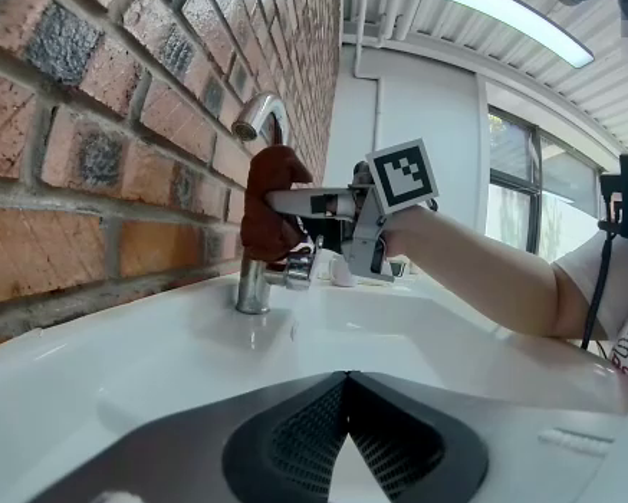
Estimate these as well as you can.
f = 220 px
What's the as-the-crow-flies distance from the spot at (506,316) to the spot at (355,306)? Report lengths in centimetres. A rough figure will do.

35

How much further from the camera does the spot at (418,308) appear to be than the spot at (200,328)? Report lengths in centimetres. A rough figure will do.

27

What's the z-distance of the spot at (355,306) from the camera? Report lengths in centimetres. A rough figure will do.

50

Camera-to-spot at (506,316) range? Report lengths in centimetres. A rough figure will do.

18

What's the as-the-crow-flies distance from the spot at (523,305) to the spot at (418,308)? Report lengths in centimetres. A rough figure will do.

32

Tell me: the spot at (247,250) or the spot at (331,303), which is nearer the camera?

spot at (247,250)

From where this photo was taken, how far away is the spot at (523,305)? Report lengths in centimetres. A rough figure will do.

17

